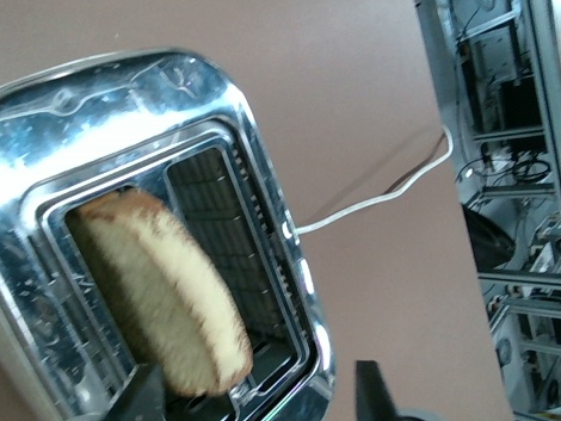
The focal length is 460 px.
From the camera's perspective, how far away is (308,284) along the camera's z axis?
0.945 ft

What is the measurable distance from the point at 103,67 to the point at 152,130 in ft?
0.112

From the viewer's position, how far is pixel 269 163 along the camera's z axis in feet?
0.877

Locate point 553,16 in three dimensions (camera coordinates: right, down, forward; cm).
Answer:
(66.2, -47.2, 109.8)

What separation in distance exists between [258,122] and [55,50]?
0.668ft

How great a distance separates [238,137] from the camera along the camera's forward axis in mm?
253

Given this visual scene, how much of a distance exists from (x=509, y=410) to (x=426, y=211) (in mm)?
479

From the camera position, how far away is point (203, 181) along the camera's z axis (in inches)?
10.56

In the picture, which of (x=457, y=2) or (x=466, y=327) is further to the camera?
(x=457, y=2)

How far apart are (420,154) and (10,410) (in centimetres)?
59.4

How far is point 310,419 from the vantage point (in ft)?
0.930

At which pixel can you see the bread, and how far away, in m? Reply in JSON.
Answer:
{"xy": [161, 293], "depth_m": 0.195}

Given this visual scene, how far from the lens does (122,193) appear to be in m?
0.206

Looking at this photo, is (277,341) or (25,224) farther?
(277,341)

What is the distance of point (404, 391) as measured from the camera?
655 mm

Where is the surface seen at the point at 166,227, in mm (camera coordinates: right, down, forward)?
(-47, 7, 192)

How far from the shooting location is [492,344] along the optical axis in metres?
0.842

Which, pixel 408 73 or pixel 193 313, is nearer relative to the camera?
pixel 193 313
